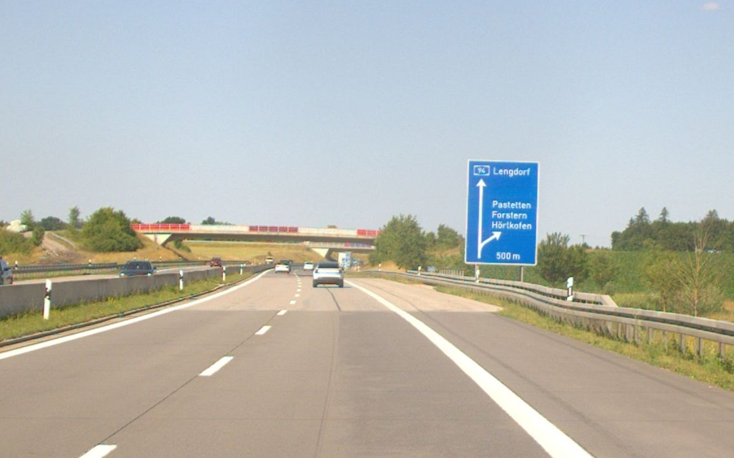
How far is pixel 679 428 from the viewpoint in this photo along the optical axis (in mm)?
20566

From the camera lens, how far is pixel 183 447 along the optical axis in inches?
716

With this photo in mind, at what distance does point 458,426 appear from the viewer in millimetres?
20545

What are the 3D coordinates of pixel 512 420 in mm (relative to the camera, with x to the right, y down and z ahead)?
(1386, 1818, 21354)

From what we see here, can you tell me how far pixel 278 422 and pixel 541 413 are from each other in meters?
3.04

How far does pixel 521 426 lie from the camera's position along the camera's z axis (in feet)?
67.9

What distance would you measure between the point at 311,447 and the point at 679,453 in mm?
2989

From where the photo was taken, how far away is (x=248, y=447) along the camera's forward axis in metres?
18.3

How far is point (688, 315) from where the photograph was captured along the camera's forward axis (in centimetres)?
3640

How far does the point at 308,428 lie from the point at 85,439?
225 cm

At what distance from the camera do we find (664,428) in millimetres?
20748

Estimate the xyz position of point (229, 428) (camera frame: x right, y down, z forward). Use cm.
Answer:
(-123, 177, 2007)

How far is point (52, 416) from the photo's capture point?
21747 millimetres

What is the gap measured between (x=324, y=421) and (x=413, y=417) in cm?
109

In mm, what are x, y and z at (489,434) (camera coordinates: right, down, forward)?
(1075, 1796, 19739)

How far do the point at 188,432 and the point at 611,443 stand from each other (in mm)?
3725

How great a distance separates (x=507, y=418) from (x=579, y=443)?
3095mm

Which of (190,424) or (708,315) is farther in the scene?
(708,315)

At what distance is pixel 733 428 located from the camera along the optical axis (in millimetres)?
20357
